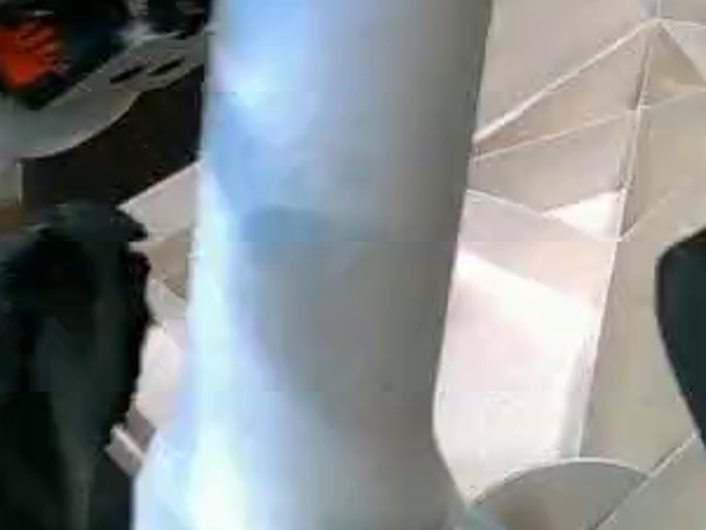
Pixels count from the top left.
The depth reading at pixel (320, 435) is 0.096 m.
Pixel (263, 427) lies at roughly 0.096 m from the camera.
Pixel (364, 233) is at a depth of 0.092 m.
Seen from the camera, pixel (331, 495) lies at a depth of 0.097 m.
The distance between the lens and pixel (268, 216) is 0.092 m.
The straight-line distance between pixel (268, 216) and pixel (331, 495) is 0.029 m.
